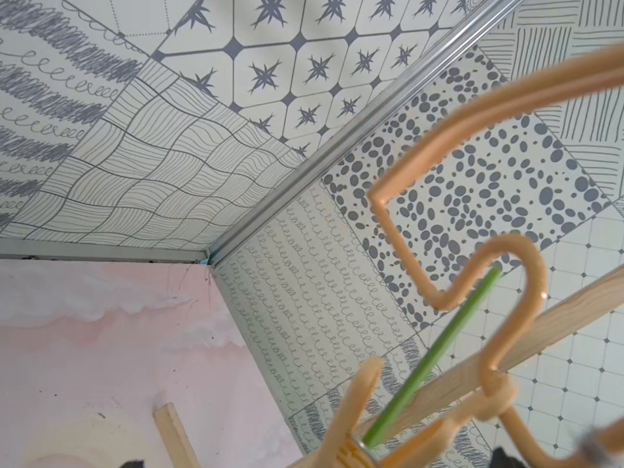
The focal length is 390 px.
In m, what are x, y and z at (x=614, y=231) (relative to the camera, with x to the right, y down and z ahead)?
(0.438, -0.002, 0.562)

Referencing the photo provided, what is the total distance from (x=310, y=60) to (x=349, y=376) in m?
0.494

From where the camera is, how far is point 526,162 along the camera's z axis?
0.619 metres

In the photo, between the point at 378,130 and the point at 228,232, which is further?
the point at 228,232

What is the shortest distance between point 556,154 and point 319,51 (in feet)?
1.271

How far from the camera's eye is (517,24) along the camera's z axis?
64.5 cm

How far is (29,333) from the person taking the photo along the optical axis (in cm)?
40.9

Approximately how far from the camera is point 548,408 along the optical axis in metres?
0.577

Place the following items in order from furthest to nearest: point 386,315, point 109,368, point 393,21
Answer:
point 386,315
point 393,21
point 109,368

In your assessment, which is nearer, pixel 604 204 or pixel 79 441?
pixel 79 441

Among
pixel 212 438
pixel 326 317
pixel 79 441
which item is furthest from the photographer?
pixel 326 317

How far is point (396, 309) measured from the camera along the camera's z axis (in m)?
0.682

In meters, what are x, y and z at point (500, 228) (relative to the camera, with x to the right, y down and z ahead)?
(0.302, -0.008, 0.626)

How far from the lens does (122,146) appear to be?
46.0cm

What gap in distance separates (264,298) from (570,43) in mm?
655

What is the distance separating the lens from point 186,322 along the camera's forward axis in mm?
614

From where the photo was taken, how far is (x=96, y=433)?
401 mm

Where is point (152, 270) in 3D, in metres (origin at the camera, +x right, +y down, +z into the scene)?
(-0.251, 0.055, 0.625)

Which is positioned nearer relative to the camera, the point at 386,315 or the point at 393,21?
the point at 393,21

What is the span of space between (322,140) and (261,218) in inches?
7.46

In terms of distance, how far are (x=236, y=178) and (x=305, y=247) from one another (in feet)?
0.620

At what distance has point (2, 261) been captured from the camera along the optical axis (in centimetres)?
43.3

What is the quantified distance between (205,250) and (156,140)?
1.138 feet
